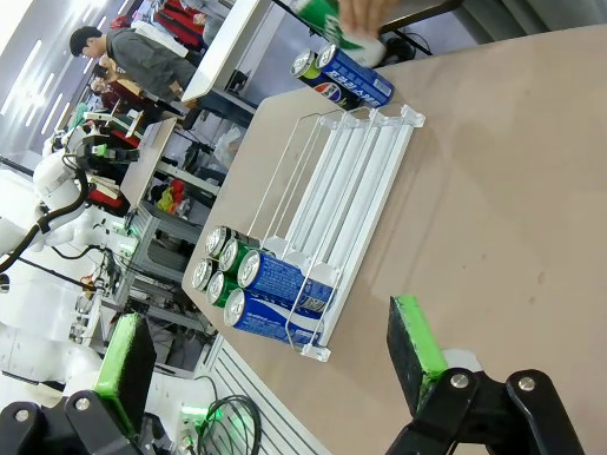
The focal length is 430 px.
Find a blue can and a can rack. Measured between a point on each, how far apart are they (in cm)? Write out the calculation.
Blue can: pixel (354, 77), depth ~ 65.8 cm
Can rack: pixel (323, 221), depth ~ 69.6 cm
Offset in the image plane ~ 23.4 cm
Depth offset = 69.6 - 65.8 = 3.8 cm
Distance = sqrt(offset in the image plane**2 + depth offset**2) = sqrt(23.4**2 + 3.8**2) = 23.7 cm
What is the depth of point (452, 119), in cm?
54.8
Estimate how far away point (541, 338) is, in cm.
33.1
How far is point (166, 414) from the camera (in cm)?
99.3
